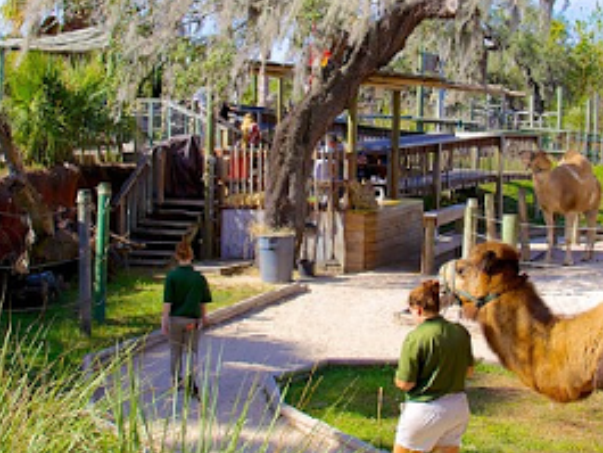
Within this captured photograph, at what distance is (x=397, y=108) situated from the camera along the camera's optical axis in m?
20.7

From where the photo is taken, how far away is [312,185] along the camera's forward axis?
61.3 ft

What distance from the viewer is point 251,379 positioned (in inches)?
381

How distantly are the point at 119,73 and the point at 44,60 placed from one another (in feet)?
4.12

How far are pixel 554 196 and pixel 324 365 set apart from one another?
9632mm

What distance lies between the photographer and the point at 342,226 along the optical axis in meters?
17.9

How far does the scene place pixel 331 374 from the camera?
10227 mm

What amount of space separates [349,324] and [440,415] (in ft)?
24.6

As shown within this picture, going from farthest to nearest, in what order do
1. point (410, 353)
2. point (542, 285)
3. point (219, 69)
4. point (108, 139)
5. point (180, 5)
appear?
1. point (219, 69)
2. point (108, 139)
3. point (542, 285)
4. point (180, 5)
5. point (410, 353)

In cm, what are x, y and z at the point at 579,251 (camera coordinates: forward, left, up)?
(2034, -513, -46)

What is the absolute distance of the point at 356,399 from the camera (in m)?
9.16

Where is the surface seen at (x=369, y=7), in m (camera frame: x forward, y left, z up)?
(15.65, -0.96, 3.07)

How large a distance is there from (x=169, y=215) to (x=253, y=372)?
10.0 m

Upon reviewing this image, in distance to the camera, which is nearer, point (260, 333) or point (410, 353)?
point (410, 353)

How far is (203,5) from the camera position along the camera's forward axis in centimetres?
1571

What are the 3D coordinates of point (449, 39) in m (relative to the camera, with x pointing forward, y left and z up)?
(23.09, -3.08, 3.89)

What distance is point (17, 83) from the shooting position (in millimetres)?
17877

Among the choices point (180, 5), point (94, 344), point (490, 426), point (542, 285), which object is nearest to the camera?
point (490, 426)

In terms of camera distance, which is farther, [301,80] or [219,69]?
[219,69]

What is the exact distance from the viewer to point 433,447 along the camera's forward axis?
18.4ft

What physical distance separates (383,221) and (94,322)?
738cm

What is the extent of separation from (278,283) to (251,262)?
207 cm
